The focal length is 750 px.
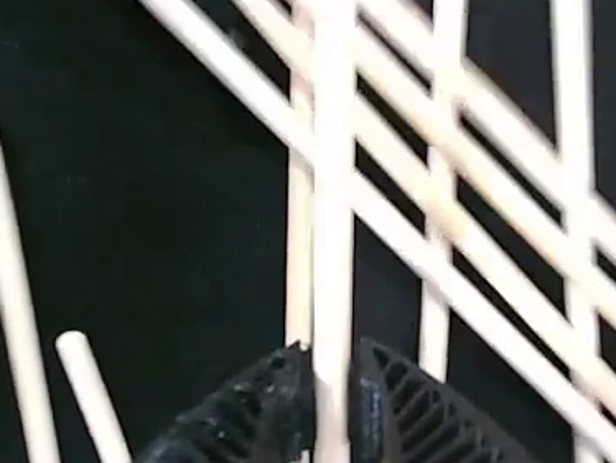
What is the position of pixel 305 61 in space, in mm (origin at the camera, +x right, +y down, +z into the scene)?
(0, -34, 153)

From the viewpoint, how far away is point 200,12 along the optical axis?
15.4cm

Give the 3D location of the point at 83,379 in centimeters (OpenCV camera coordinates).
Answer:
(-4.8, 3.2, 16.5)

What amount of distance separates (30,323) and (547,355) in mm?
111

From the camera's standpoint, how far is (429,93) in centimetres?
15.4

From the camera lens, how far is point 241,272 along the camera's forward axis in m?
0.16

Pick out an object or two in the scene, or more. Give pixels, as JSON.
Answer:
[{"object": "single chopstick", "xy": [333, 130]}]

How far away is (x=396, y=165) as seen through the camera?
154 millimetres

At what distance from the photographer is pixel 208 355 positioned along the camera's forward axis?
16.3 cm

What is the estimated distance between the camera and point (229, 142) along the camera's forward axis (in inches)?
6.17

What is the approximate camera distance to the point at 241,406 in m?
0.11

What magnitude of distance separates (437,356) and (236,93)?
0.228ft

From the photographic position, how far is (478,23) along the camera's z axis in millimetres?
151

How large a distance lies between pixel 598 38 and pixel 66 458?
0.472ft

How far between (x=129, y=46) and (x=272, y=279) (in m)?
0.06
